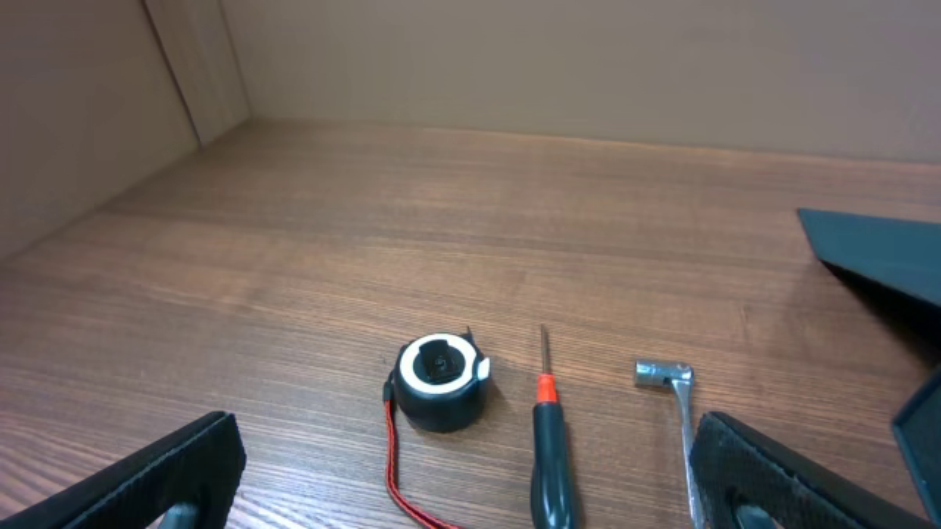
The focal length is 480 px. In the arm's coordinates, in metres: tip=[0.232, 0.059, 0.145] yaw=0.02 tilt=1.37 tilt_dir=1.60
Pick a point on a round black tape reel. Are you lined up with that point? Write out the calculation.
Round black tape reel: at (443, 366)
Spot straight below the gripper: below the picture
Error right in the picture ≈ -0.021 m
Error up in the picture ≈ 0.124 m
Picture right, in the arm's axes = (cos(yaw), sin(yaw)) = (cos(0.02), sin(0.02)) = (1.000, 0.020)
Picture up, in the arm's axes = (-sin(yaw), cos(yaw)) = (-0.020, 1.000)
Move = error right * picture right + error up * picture up = -0.021 * (1.000, 0.020) + 0.124 * (-0.020, 1.000) = (-0.023, 0.124) m
Goal = tip + move = (0.232, 0.059) + (-0.023, 0.124) = (0.209, 0.183) m
Length of the move = sqrt((-0.023)^2 + 0.124^2) = 0.126 m
Lined up (within 0.02 m)? 0.126 >= 0.02, so no
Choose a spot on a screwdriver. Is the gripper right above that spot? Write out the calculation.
Screwdriver: at (553, 501)
Spot straight below the gripper: below the picture
Error right in the picture ≈ 0.034 m
Error up in the picture ≈ 0.053 m
Picture right, in the arm's axes = (cos(yaw), sin(yaw)) = (cos(0.02), sin(0.02)) = (1.000, 0.020)
Picture up, in the arm's axes = (-sin(yaw), cos(yaw)) = (-0.020, 1.000)
Move = error right * picture right + error up * picture up = 0.034 * (1.000, 0.020) + 0.053 * (-0.020, 1.000) = (0.033, 0.054) m
Goal = tip + move = (0.232, 0.059) + (0.033, 0.054) = (0.265, 0.113) m
Length of the move = sqrt(0.033^2 + 0.054^2) = 0.063 m
Lined up (within 0.02 m)? 0.063 >= 0.02, so no
